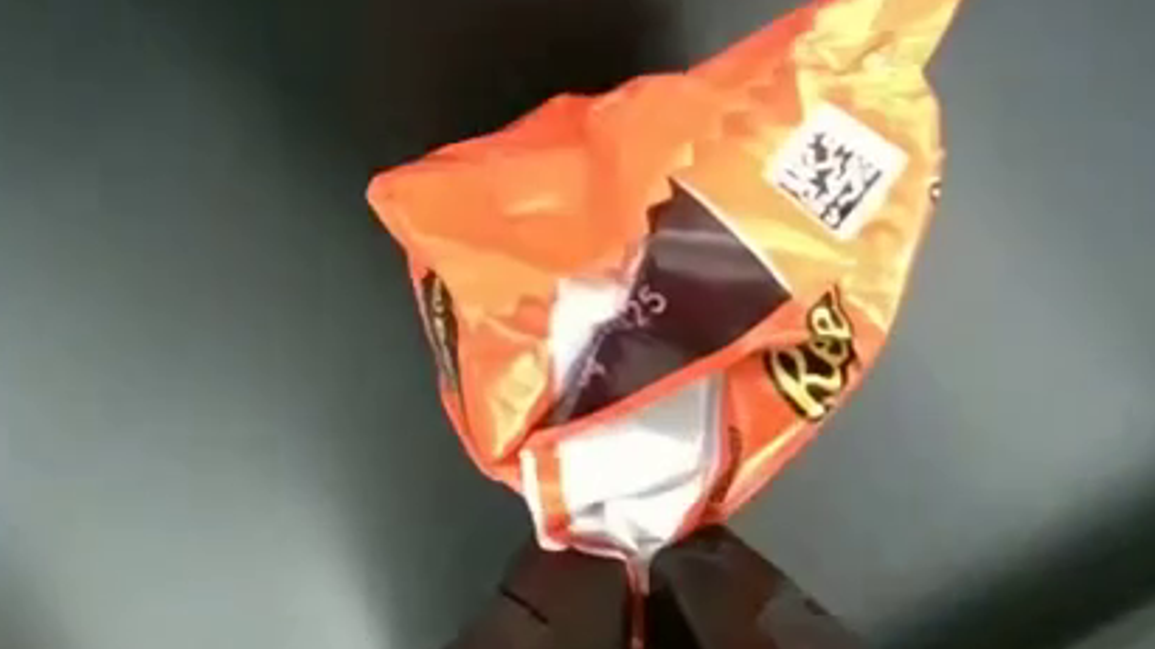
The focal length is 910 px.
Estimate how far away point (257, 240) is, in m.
0.102
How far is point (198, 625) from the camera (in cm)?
14.3
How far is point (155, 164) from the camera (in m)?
0.095
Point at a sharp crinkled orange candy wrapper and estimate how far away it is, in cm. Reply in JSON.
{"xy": [661, 240], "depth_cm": 8.2}
